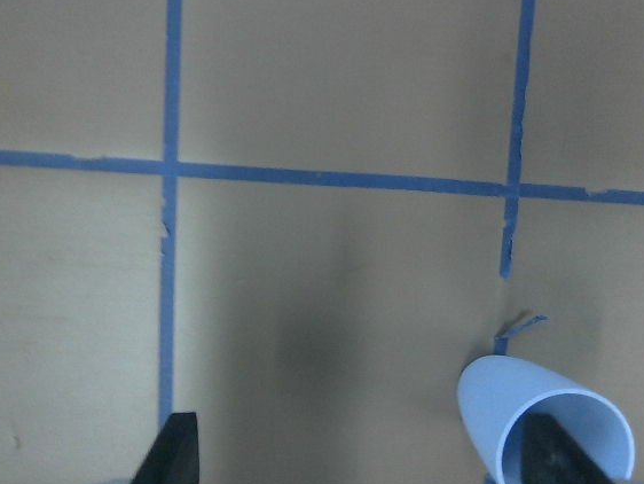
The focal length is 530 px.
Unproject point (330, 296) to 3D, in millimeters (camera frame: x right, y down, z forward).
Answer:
(6, 39, 379)

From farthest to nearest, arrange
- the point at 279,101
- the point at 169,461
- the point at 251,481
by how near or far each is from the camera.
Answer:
the point at 251,481 → the point at 279,101 → the point at 169,461

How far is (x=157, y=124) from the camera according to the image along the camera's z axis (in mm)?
358

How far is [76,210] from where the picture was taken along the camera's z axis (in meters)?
0.36

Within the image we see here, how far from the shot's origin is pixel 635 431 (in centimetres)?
41.0

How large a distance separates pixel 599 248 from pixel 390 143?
0.17 m

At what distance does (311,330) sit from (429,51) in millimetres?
213

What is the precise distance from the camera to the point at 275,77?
1.184ft

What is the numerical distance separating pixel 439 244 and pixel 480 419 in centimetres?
12.0

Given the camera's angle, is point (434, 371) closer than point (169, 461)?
No

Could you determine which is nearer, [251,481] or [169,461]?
[169,461]

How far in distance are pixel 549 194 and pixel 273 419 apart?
0.842 ft

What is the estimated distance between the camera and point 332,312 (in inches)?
14.98

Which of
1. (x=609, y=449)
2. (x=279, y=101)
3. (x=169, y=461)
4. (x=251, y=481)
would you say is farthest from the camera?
(x=251, y=481)

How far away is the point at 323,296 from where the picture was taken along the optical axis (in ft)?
1.24

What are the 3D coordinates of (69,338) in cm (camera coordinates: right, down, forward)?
(-17.5, 6.7, 36.7)

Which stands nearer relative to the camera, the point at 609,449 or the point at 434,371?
the point at 609,449

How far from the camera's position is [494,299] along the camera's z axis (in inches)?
15.33

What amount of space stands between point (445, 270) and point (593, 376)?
0.14 meters

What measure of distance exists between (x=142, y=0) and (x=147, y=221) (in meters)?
0.15

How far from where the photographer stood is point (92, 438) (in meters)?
0.38

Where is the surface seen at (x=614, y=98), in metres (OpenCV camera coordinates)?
(0.210, -0.103, 0.382)

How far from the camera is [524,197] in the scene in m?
0.38
